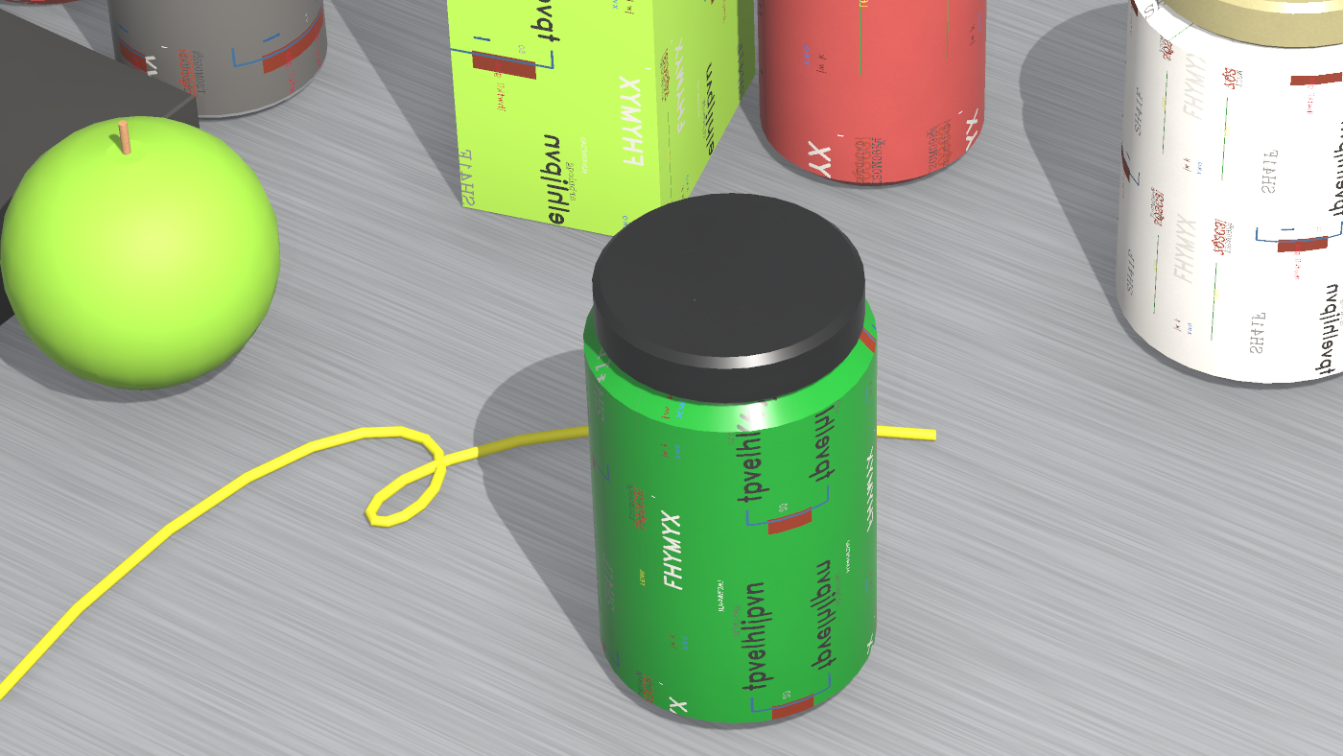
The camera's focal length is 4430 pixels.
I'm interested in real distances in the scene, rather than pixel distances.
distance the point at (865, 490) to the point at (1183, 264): 0.15 m.
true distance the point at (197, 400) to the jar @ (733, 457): 0.23 m.
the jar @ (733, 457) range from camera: 1.09 m.
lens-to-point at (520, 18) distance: 1.27 m.
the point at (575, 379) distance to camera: 1.27 m.
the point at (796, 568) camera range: 1.12 m.
